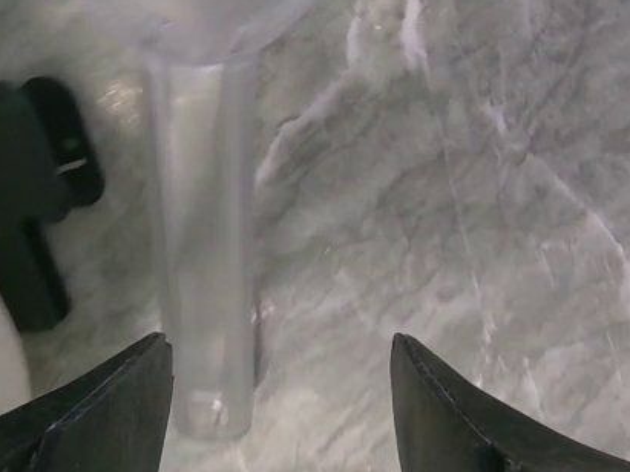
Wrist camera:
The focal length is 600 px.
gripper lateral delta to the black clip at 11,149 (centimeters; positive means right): -6.9
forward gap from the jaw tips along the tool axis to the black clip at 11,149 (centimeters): 4.0
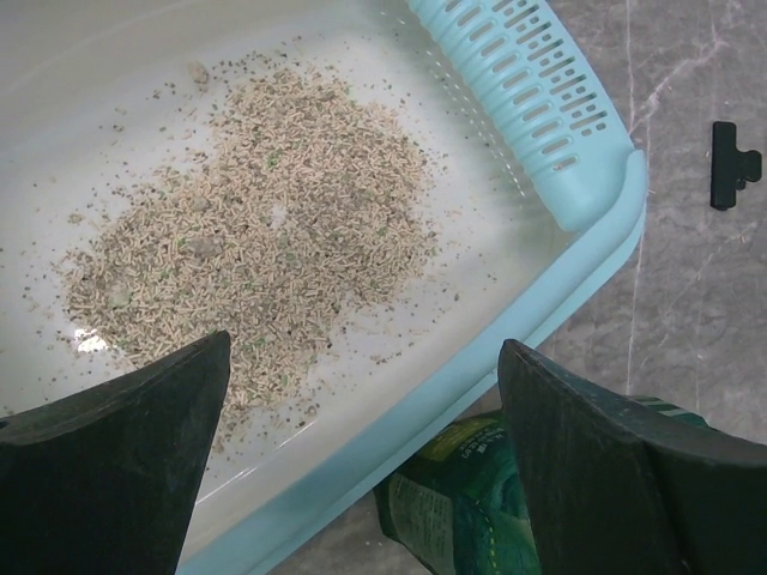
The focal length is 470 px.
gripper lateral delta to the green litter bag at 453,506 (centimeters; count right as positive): +4.3
